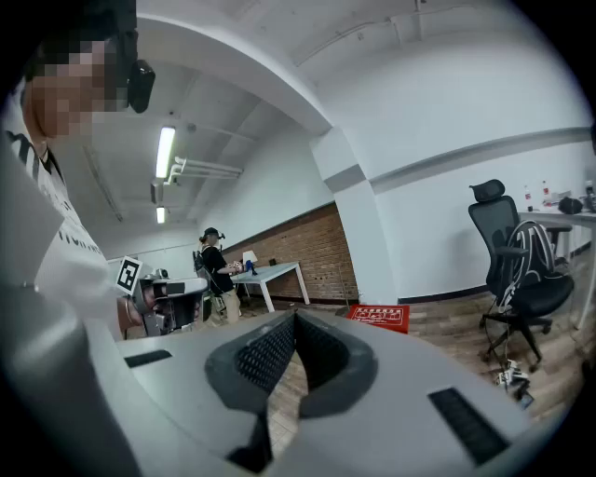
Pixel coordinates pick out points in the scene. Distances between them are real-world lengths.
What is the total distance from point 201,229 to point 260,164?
12.594 feet

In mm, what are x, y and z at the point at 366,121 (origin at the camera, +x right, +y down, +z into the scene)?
(768, -1325, 1177)

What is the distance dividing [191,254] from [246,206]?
12.210 ft

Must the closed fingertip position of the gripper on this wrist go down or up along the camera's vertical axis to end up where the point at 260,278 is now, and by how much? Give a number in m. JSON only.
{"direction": "down", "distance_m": 0.409}

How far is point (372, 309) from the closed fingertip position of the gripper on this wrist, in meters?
0.86

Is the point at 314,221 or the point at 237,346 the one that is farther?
the point at 314,221

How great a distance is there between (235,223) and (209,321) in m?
2.15

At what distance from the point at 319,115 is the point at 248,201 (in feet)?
6.54

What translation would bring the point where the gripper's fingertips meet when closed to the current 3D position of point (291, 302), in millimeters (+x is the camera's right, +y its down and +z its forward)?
(-97, 1062, 2368)

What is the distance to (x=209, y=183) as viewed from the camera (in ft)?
10.00

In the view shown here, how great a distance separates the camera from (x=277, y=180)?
210.3 cm

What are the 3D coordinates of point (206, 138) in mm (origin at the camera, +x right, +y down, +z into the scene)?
(-1635, -1876, 1950)

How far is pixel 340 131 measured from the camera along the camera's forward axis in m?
1.21

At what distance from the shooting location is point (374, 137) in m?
1.17

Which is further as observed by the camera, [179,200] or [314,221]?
[179,200]

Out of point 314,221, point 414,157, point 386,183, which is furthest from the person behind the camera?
point 314,221

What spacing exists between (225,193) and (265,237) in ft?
5.43

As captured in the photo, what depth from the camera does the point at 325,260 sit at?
1963mm

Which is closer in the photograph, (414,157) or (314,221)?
(414,157)

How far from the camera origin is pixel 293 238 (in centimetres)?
225.4

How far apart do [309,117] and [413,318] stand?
220.8 centimetres

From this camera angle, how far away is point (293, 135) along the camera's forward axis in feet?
5.89

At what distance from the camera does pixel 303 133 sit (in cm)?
170.5

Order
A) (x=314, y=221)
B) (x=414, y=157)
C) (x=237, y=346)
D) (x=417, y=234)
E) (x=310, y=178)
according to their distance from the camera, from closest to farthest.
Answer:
(x=237, y=346) → (x=414, y=157) → (x=417, y=234) → (x=310, y=178) → (x=314, y=221)

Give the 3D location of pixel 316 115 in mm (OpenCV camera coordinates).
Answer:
(184, -1200, 1060)

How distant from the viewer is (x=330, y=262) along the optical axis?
6.290 ft

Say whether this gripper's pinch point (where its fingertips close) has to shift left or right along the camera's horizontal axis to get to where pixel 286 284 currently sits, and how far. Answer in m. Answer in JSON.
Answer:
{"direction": "left", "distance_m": 0.182}
